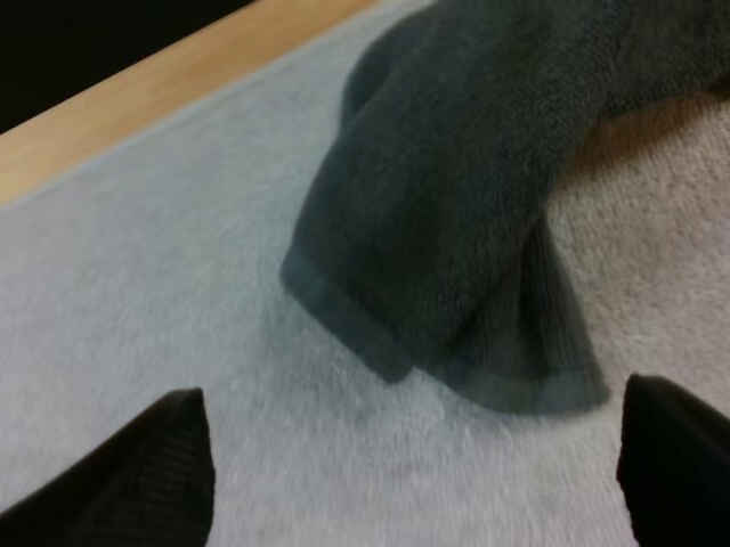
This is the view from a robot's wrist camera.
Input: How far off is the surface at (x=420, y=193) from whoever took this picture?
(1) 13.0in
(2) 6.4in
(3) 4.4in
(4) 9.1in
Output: 4
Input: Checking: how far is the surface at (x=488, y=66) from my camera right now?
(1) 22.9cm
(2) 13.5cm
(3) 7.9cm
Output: 1
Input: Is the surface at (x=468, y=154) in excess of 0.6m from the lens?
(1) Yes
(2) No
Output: 2
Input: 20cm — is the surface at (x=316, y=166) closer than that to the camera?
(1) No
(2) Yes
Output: 1
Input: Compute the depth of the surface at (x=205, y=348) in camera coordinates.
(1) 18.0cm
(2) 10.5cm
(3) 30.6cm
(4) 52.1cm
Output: 3
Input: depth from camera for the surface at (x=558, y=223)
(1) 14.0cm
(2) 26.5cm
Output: 2
